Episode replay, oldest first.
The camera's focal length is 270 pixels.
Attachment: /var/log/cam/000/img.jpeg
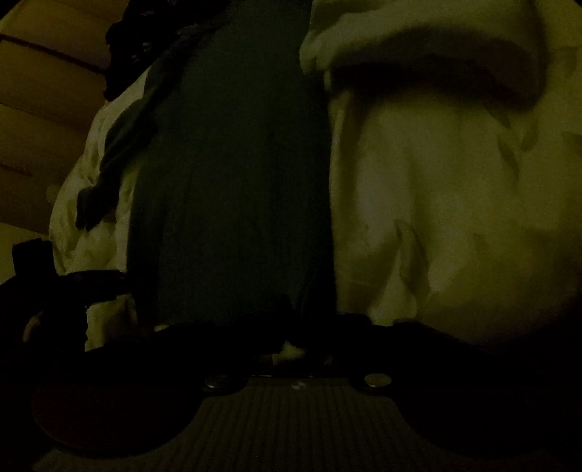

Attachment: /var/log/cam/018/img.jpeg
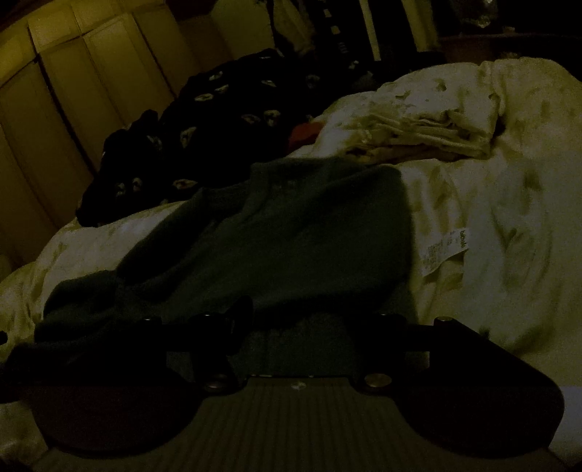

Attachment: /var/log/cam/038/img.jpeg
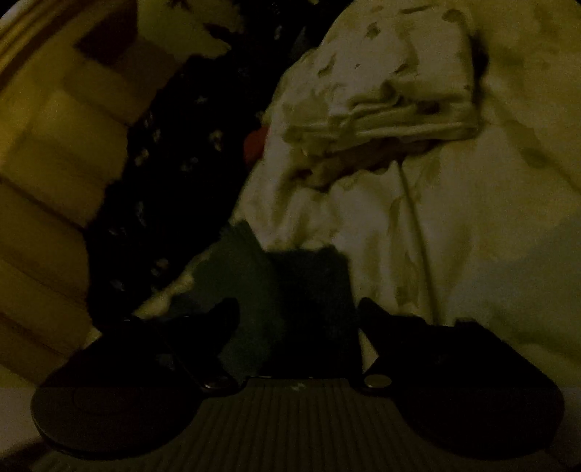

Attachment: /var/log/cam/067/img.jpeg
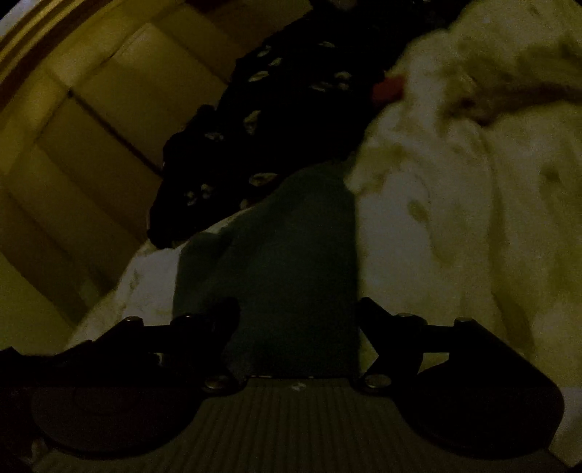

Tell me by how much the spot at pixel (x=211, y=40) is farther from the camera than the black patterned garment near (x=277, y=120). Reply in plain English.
Roughly 105.3 cm.
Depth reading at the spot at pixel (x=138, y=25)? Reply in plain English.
Roughly 122.3 cm from the viewpoint.
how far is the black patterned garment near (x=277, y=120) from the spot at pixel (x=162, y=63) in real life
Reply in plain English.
Approximately 154.0 cm.
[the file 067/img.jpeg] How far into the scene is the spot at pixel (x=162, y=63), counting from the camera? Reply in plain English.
Looks like 135.4 cm.
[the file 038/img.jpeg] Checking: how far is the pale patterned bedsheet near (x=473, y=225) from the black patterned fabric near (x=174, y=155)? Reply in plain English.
Roughly 52.0 cm in a straight line.
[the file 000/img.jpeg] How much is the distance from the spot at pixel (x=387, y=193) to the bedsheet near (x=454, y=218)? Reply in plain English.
roughly 3.9 cm
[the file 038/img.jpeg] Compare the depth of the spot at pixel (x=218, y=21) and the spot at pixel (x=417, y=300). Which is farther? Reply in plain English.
Looks like the spot at pixel (x=218, y=21).
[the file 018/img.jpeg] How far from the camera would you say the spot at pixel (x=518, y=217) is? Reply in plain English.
Close to 12.1 cm.
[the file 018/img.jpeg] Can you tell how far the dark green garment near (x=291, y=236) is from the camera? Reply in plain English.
It's roughly 24.2 cm from the lens.
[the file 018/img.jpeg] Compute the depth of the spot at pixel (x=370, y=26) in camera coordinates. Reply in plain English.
About 124.1 cm.
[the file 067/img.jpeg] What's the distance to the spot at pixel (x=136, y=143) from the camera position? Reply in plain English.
Around 135.2 cm.
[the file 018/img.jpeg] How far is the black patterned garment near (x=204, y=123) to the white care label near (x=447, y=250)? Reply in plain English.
roughly 52.3 cm
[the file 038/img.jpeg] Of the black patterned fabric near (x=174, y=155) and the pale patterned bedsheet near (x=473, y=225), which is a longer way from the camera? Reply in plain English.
That's the black patterned fabric.
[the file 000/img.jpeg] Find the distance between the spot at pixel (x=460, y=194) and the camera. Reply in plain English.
Around 11.9 cm.
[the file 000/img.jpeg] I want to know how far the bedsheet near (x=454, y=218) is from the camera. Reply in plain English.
The bedsheet near (x=454, y=218) sits about 11.9 cm away.
